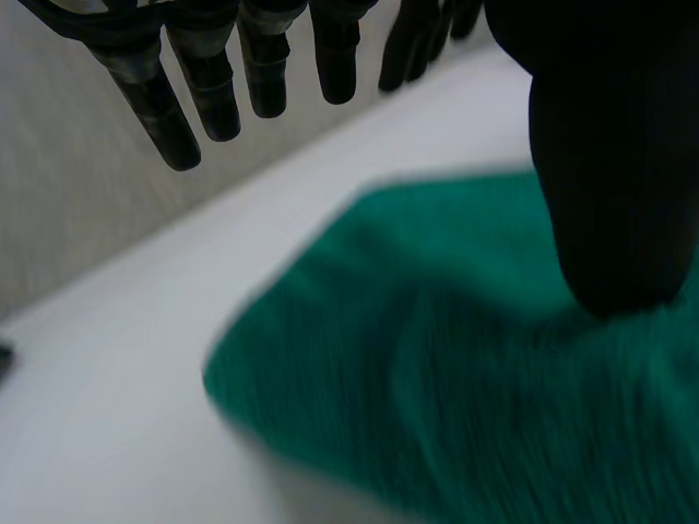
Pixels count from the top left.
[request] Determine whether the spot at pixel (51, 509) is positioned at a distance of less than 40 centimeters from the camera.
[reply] yes
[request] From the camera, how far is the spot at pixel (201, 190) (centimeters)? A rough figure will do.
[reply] 64 centimeters
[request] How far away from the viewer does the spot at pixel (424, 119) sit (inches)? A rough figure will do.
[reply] 22 inches
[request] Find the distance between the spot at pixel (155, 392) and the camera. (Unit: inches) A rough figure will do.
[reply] 10 inches
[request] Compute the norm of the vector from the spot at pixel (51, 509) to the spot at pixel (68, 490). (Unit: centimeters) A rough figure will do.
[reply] 1 centimeter
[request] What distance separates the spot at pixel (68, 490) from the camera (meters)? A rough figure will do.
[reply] 0.22 meters
